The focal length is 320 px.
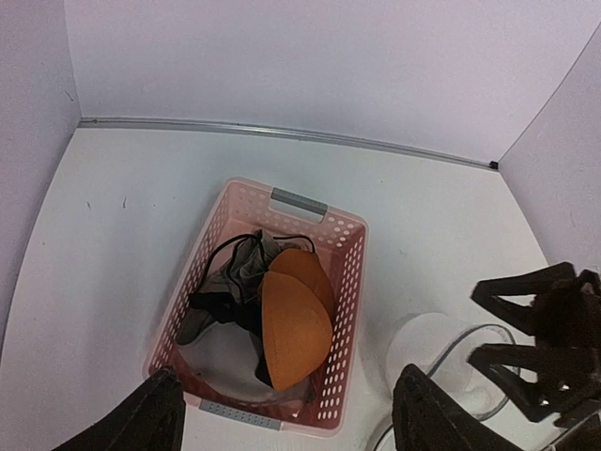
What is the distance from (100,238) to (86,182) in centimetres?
12.1

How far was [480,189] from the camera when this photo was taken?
73.7 cm

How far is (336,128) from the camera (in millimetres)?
715

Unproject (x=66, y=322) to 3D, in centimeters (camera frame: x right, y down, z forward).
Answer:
(-29.7, 13.4, 33.4)

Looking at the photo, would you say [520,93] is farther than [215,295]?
Yes

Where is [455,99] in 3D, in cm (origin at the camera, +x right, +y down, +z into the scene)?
(39.3, -29.3, 66.8)

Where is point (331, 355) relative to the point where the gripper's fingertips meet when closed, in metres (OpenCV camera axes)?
(0.049, 0.113, 0.277)

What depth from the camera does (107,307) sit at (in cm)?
36.5

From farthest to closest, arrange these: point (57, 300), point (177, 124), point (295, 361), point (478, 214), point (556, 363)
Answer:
point (478, 214) → point (177, 124) → point (57, 300) → point (295, 361) → point (556, 363)

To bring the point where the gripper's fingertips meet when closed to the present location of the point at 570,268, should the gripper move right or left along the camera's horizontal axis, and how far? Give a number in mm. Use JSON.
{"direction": "right", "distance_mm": 201}

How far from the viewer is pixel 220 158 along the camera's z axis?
571 millimetres

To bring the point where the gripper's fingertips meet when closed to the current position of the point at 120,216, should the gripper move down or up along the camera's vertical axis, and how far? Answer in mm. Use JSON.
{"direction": "up", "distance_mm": 59}

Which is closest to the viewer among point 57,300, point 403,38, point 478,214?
point 57,300

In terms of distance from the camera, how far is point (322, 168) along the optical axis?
62.0 cm

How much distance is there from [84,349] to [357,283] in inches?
14.20

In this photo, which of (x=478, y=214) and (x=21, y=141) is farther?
(x=478, y=214)

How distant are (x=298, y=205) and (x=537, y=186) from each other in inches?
29.56

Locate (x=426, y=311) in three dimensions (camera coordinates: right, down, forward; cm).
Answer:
(21.9, 14.9, 48.2)

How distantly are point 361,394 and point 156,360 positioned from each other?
264 millimetres

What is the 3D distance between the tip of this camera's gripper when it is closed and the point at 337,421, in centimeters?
24.7

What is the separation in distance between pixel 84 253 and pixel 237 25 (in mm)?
453

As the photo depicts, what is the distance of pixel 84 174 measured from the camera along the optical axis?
1.559 feet

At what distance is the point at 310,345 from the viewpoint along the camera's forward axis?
0.33 meters

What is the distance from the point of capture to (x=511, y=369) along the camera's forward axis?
158 millimetres

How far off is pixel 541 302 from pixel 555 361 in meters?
0.07

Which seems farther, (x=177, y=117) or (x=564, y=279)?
(x=177, y=117)

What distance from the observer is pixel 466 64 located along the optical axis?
23.27 inches
